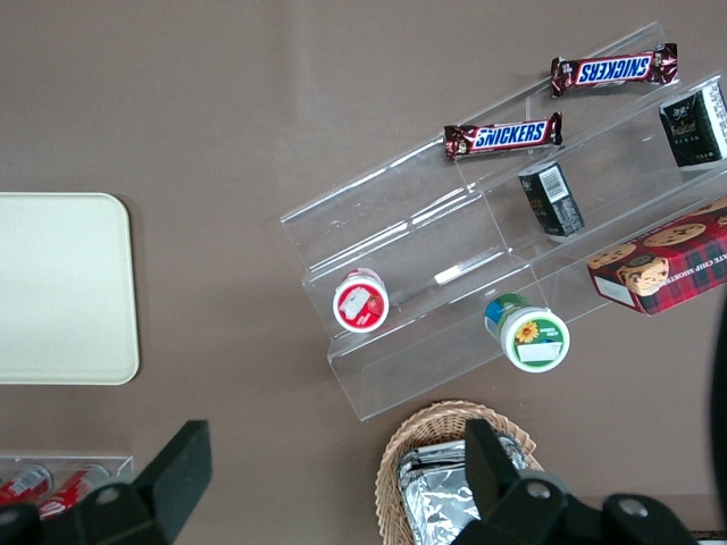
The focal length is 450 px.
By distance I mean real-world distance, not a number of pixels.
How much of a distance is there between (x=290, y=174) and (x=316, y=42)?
0.516ft

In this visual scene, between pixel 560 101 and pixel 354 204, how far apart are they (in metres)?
0.276

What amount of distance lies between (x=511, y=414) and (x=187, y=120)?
56.5 cm

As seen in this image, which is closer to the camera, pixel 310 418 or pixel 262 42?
pixel 262 42

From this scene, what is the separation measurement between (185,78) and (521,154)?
1.365 feet

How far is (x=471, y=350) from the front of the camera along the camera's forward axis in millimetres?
532

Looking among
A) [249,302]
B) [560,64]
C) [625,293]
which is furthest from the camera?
[249,302]

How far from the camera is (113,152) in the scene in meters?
0.564

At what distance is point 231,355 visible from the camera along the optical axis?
1.984 feet

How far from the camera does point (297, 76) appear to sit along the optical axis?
21.47 inches

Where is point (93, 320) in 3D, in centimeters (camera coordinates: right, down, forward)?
(-36.7, 6.9, 60.2)

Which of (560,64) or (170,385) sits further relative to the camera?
(170,385)

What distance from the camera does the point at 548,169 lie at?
1.421ft

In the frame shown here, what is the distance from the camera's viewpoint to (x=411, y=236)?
0.570m

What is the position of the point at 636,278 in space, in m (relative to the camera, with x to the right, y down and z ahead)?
(0.209, 0.008, 0.356)

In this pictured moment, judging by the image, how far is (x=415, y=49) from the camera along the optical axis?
1.764ft

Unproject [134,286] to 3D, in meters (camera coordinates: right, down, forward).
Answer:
(-0.308, 0.023, 0.592)

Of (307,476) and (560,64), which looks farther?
(307,476)

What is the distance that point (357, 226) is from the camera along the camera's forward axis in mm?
568

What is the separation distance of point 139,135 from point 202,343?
27.5cm

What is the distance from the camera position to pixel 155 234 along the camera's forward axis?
0.581 metres

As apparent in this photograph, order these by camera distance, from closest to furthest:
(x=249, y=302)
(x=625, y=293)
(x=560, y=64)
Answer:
(x=625, y=293) → (x=560, y=64) → (x=249, y=302)

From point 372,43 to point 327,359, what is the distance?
1.273 ft
